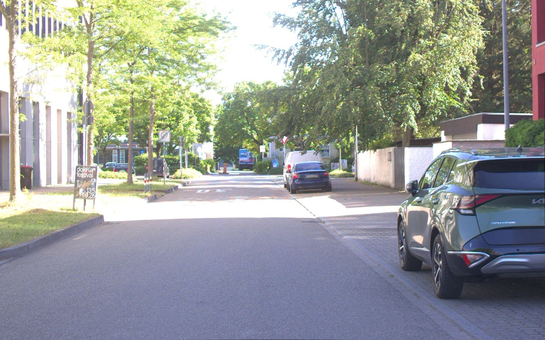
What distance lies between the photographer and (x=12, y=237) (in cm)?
1706

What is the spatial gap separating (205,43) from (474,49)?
2450 cm

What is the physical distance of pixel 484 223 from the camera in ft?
32.3

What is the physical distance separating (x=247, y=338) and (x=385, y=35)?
3330 centimetres

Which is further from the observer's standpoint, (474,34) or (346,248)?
(474,34)

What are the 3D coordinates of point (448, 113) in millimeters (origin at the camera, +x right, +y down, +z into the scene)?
(7134, -2128, 38975)

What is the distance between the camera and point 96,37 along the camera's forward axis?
34.8 m

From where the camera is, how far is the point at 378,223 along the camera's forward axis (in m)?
22.9

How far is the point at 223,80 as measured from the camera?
202ft

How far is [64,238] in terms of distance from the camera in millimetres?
18645

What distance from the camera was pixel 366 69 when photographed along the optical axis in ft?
132

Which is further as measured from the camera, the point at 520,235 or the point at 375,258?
the point at 375,258

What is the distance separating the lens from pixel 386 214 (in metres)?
25.7

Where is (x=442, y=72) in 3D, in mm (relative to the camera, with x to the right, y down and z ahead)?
(6760, -3709, 38372)

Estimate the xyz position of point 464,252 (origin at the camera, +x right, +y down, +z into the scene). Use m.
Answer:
(1.97, 0.87, 9.91)

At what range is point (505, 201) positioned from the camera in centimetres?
985

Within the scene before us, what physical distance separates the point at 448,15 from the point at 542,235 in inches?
1170

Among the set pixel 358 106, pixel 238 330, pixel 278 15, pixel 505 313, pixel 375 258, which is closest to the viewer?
pixel 238 330

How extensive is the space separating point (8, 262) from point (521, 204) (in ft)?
26.5

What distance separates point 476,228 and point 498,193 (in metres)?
0.42

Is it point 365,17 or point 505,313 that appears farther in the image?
point 365,17

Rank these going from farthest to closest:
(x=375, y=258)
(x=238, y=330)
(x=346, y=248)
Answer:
(x=346, y=248)
(x=375, y=258)
(x=238, y=330)

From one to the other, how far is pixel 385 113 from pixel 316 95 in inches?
123
